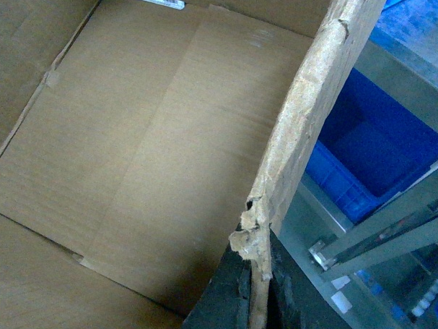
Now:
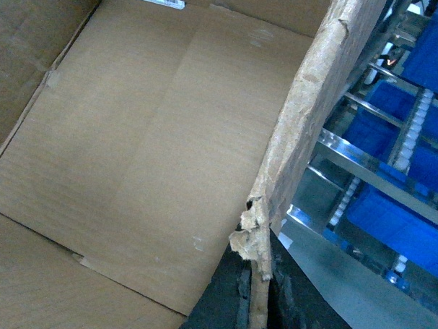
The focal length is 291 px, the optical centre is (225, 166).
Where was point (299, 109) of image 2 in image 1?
moved
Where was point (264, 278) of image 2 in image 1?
on the gripper
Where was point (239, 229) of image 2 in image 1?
on the gripper
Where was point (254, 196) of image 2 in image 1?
moved
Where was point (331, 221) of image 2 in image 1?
[413, 312]
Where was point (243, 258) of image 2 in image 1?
on the gripper
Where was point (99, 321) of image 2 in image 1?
out of view
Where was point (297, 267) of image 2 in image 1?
on the gripper
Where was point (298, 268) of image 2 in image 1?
on the gripper
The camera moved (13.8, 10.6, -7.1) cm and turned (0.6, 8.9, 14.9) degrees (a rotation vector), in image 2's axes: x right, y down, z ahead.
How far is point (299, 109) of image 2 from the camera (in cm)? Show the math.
In image 1: it moved, so can't triangulate
Estimated depth ≈ 9.1 cm
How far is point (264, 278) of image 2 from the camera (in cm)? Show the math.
In image 1: it moves with the camera, so can't triangulate
Estimated depth ≈ 7.3 cm
